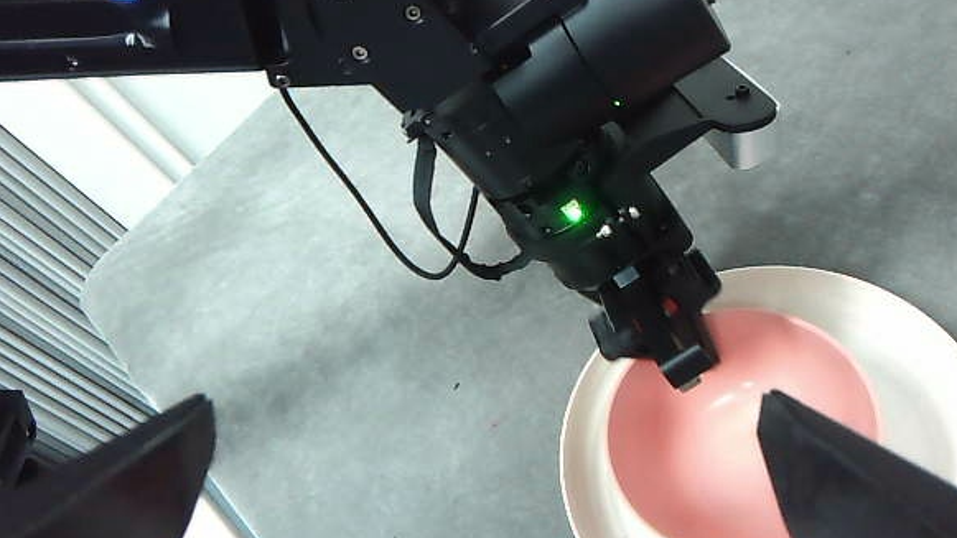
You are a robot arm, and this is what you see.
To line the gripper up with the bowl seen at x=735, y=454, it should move 5 inches to the right and 6 inches down.
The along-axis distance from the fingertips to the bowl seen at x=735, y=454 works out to 8 inches.
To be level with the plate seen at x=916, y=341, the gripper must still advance 9 inches.
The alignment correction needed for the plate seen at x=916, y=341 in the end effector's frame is 8 inches to the right and 4 inches down.
